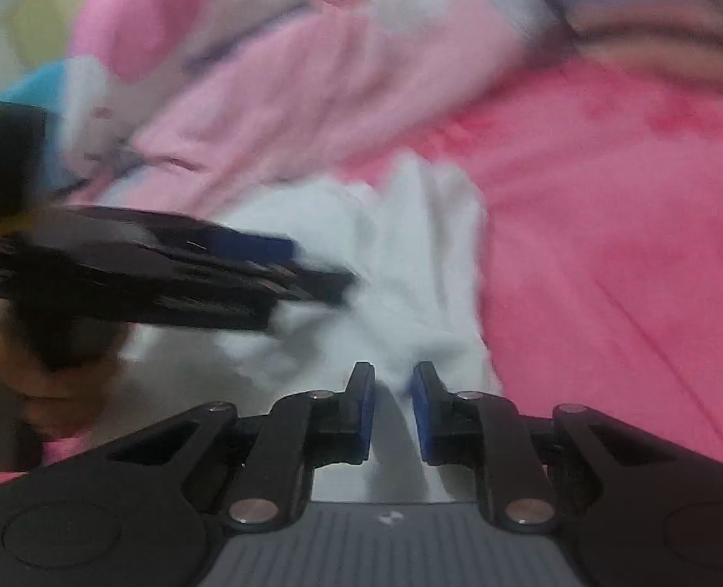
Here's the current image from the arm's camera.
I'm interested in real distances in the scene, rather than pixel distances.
| point (245,287) to point (519,359) straight line | 12.8 centimetres |
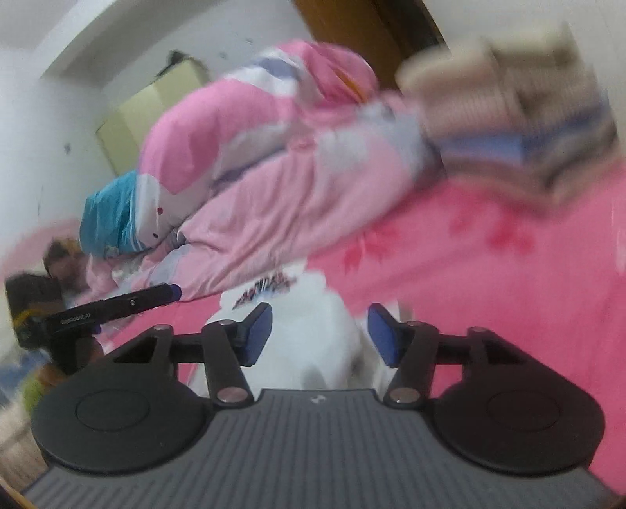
| point (413,183) to point (340,192) straight line | 13.7 centimetres |
